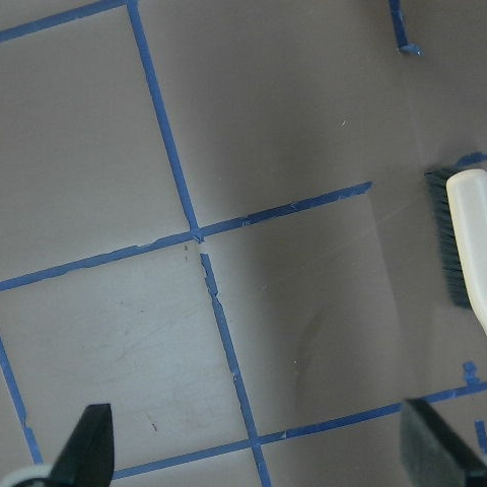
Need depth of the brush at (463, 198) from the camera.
Approximately 421 millimeters.

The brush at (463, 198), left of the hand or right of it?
Right.

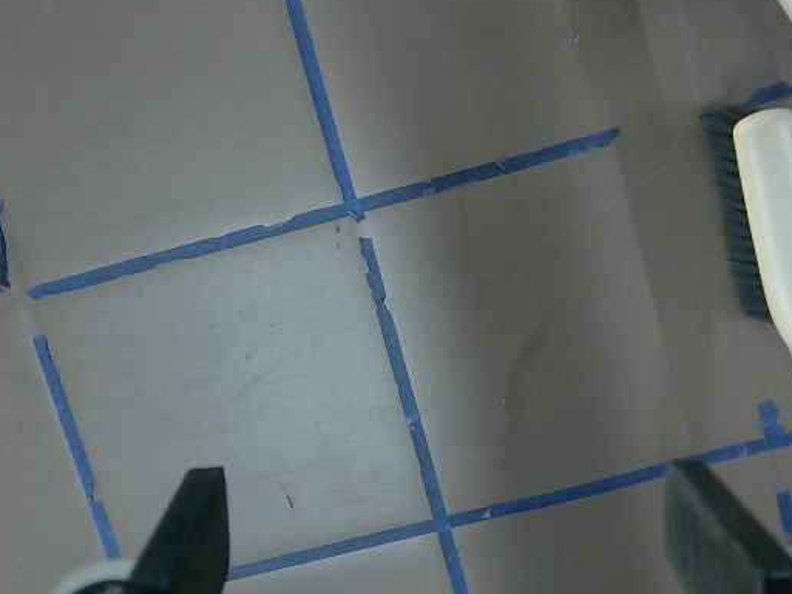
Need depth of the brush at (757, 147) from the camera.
Approximately 419 millimeters.

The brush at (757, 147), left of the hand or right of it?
Right.

